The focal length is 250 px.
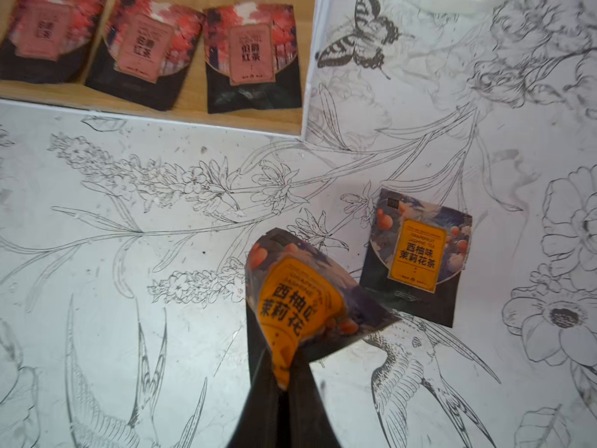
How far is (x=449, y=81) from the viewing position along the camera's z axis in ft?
0.780

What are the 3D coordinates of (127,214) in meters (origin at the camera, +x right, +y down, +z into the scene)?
(-0.150, -0.008, 0.210)

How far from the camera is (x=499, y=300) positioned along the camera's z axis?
0.224m

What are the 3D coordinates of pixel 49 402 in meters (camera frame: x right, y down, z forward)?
(-0.203, 0.136, 0.193)

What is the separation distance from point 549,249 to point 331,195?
0.190 meters

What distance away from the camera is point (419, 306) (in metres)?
0.215

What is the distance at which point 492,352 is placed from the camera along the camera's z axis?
0.721ft

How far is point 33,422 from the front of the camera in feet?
0.628

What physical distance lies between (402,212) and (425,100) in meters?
0.100

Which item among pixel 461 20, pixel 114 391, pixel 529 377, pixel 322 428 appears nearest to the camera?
pixel 322 428

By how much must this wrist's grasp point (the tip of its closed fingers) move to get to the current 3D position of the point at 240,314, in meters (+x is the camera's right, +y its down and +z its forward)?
(-0.043, 0.022, 0.113)

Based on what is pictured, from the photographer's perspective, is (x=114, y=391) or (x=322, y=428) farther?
(x=114, y=391)

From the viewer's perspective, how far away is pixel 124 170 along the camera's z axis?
213mm

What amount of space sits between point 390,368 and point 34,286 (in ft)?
1.003

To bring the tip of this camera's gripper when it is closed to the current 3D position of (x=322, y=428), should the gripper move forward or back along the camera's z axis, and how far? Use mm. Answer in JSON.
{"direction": "back", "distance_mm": 34}

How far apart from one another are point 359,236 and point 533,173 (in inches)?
6.41

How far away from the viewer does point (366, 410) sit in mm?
210

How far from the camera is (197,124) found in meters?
0.220

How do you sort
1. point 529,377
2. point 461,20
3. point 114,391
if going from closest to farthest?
point 114,391
point 529,377
point 461,20

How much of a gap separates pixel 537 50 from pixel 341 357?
1.031 ft

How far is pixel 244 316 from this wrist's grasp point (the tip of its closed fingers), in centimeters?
12.2

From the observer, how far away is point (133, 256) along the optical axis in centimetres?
20.7

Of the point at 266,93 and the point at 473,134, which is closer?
the point at 266,93

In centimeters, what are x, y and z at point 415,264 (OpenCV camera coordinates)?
(9.7, 3.1, 21.8)

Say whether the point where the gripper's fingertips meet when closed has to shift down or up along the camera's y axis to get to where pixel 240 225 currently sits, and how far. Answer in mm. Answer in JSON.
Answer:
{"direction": "up", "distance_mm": 48}

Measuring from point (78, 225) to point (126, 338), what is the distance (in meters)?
0.100

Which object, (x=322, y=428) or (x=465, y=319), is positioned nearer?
(x=322, y=428)
